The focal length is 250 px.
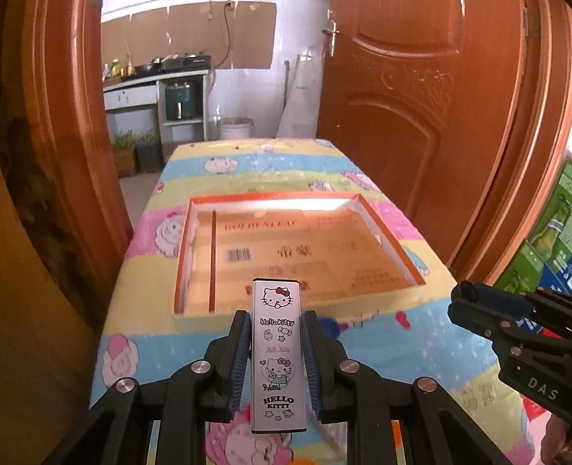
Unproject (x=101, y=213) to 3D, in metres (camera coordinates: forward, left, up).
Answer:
(0.279, 0.250, 0.031)

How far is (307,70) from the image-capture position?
56.77 inches

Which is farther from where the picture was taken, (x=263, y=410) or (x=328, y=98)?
(x=328, y=98)

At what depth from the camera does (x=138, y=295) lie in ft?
0.893

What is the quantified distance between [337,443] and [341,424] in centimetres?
1.8

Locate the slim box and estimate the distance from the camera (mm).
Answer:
(279, 355), 109 mm

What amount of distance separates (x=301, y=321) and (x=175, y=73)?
1.775 meters

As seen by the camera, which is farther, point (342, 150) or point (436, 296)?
point (342, 150)

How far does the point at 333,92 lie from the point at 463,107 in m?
0.630

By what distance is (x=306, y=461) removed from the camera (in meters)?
0.145

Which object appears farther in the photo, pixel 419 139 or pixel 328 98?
pixel 328 98

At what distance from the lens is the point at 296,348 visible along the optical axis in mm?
112

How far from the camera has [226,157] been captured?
63.7cm

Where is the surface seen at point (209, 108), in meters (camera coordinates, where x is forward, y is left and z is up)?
(1.769, 0.587, 0.982)

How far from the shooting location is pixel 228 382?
0.223 feet

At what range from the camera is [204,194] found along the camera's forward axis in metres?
0.476

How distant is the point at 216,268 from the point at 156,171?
179.2 centimetres

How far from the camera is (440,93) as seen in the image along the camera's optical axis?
55.9 cm
